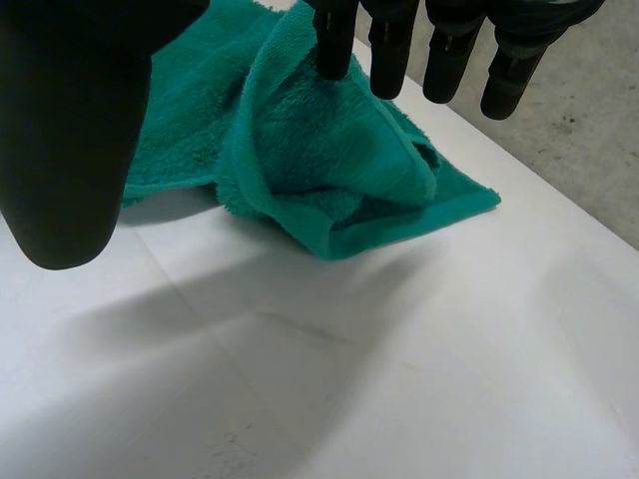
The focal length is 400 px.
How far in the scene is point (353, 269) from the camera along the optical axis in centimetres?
22.4

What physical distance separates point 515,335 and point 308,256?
13.5cm

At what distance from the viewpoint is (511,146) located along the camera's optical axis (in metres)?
0.52

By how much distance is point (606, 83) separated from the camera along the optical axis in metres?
0.44

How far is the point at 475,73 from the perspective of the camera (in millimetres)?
511

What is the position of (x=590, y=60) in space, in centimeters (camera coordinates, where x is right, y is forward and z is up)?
(31.0, 44.0, 19.9)

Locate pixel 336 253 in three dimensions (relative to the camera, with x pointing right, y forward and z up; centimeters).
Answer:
(1.2, 23.0, -1.0)

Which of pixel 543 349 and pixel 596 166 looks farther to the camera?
pixel 596 166

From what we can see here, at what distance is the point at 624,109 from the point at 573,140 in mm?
56

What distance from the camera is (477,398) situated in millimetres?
196

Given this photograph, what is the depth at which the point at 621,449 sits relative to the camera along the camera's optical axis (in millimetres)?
208

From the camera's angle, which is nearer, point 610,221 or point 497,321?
point 497,321

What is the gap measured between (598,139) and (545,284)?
28.5 centimetres

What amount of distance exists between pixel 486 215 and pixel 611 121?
25.5 centimetres

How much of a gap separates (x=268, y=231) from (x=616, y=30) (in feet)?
1.50

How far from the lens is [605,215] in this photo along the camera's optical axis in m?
0.48

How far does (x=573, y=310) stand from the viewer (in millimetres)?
278

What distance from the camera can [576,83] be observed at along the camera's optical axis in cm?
45.5

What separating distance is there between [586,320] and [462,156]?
0.21m

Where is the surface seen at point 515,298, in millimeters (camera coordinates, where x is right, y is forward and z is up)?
(132, 259, -41)
